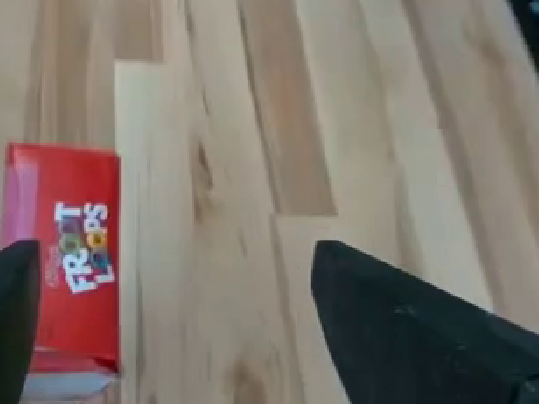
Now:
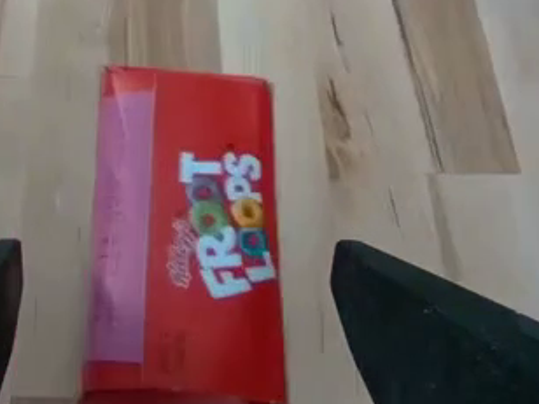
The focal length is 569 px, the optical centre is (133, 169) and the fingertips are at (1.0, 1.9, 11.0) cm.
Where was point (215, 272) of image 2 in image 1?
[74, 277]
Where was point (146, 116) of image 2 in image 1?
[33, 179]
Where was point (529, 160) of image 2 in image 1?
[343, 206]
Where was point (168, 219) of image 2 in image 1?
[46, 245]
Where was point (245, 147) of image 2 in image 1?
[99, 199]
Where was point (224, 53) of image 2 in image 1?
[117, 118]
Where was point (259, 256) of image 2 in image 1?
[104, 267]
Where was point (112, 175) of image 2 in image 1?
[11, 218]
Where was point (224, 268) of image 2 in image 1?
[80, 275]
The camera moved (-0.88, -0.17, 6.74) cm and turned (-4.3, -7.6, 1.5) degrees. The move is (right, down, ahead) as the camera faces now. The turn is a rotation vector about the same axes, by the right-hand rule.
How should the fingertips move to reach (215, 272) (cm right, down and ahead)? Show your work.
Match in image 1: (74, 277)
Lens distortion: small
Corrected for the turn = (74, 277) rotated by (4.3, 7.6, -1.5) degrees = (152, 233)
Disparity in x = 152 − 215 = -63 px
Pixels from centre = 152 − 133 = 19 px
Depth = (focal length × move right − pixels from centre × move ahead) ÷ disparity = (569 × (-0.88) − 19 × 6.74) ÷ (-63) = (-500.72 − 128.06) ÷ (-63) = -628.78 ÷ (-63) = 10.0 cm
Right of the camera = (x − centre x) × depth ÷ focal length = (215 − 133) × 10.0 ÷ 569 = 1.4 cm
Down from the camera = (y − centre y) × depth ÷ focal length = (272 − 169) × 10.0 ÷ 569 = 1.8 cm
From the fingertips = (right, down, depth) − fingertips = (1.4, 1.8, 10.0) − (1.0, 1.9, 11.0) = (0.4, -0.1, -1.0) cm
Is that point where the fingertips would close? yes
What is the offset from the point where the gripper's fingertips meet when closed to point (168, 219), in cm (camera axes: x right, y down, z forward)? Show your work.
Match in image 1: (46, 245)
Lens distortion: small
Corrected for the turn = (46, 245) rotated by (4.3, 7.6, -1.5) degrees = (124, 202)
Disparity in x = 124 − 168 = -44 px
Pixels from centre = 124 − 133 = -9 px
Depth = (focal length × move right − pixels from centre × move ahead) ÷ disparity = (569 × (-0.88) − (-9) × 6.74) ÷ (-44) = (-500.72 − (-60.66)) ÷ (-44) = -440.06 ÷ (-44) = 10.0 cm
Right of the camera = (x − centre x) × depth ÷ focal length = (168 − 133) × 10.0 ÷ 569 = 0.6 cm
Down from the camera = (y − centre y) × depth ÷ focal length = (219 − 169) × 10.0 ÷ 569 = 0.9 cm
From the fingertips = (right, down, depth) − fingertips = (0.6, 0.9, 10.0) − (1.0, 1.9, 11.0) = (-0.4, -1.0, -1.0) cm
Is that point where the fingertips would close? maybe
